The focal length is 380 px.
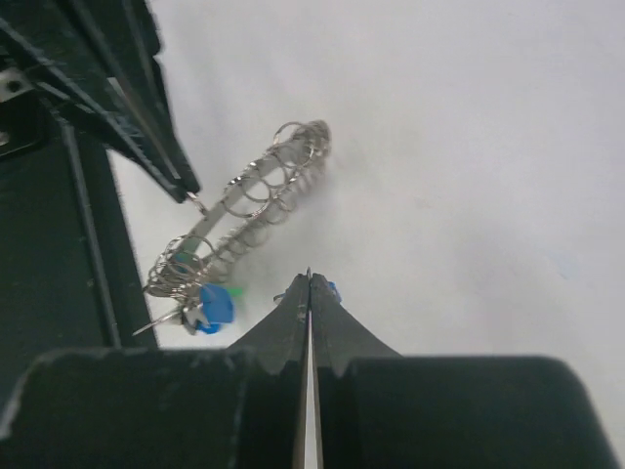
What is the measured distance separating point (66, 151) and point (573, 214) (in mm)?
430

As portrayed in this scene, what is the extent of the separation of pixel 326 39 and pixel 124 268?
274mm

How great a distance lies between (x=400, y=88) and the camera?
13.34 inches

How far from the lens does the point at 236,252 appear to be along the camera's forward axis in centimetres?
30.1

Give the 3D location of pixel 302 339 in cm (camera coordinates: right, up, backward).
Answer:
(-0.3, -2.3, -8.7)

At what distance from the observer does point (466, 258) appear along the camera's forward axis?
29.0 centimetres

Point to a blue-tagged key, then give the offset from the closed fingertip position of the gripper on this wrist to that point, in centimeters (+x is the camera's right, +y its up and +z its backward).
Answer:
[214, 305], offset (-7.2, -3.1, -13.1)

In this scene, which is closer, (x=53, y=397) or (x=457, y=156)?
(x=53, y=397)

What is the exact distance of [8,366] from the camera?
0.280 m

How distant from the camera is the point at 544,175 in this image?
1.008ft

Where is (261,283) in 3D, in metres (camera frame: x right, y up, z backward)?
(-0.040, -0.034, -0.292)

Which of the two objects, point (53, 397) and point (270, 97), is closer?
point (53, 397)

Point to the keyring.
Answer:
[249, 206]

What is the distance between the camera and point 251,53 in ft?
1.180

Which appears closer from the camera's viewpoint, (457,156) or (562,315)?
(562,315)

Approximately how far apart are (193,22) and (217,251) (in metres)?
0.241

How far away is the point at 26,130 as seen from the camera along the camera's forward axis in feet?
1.110

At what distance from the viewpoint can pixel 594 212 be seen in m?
0.296

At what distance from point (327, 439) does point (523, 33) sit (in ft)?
1.356
